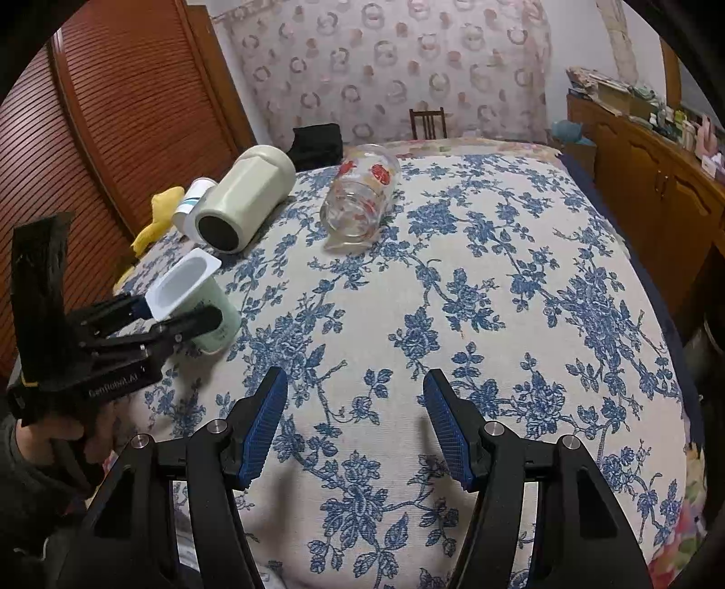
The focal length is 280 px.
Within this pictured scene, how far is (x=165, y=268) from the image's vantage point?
33.5 centimetres

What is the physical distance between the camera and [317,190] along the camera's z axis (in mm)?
362

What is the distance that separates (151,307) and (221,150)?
1.250 meters

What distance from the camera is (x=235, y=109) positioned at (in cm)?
165.3

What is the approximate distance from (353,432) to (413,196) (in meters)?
0.248

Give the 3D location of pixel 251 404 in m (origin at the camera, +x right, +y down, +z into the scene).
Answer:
(-0.037, 0.037, 0.089)

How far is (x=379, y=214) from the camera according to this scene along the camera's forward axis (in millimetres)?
235

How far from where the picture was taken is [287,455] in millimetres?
134

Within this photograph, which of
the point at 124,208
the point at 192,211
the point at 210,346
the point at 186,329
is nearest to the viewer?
the point at 186,329

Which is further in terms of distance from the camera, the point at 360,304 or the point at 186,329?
the point at 360,304

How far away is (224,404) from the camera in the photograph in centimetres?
16.5

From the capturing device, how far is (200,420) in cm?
15.9

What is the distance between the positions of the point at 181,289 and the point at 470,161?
1.242 feet

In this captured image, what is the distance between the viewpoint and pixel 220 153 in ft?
3.497

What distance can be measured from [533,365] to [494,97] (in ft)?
6.660

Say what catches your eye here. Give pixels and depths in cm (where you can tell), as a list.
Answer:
- white bottle (193, 204)
- cream jar (245, 200): 26.8 cm

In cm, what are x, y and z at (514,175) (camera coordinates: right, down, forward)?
(19.9, -15.7, 28.3)

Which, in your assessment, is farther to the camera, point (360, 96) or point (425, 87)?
point (360, 96)
